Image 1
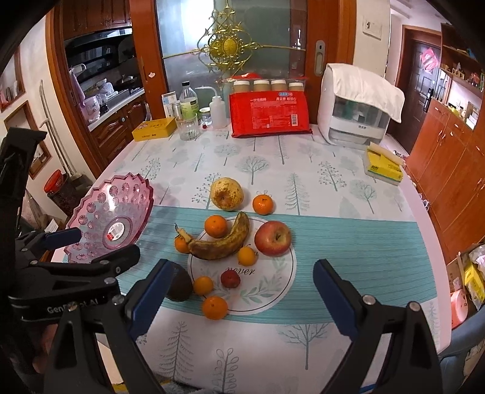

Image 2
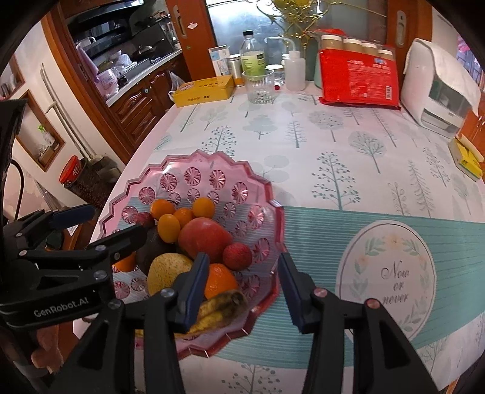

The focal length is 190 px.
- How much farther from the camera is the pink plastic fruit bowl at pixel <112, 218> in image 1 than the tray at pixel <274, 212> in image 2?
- 208 mm.
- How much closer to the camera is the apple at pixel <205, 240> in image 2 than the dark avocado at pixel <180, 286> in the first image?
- 62 mm.
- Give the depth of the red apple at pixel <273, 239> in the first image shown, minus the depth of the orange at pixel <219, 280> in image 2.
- 134 mm.
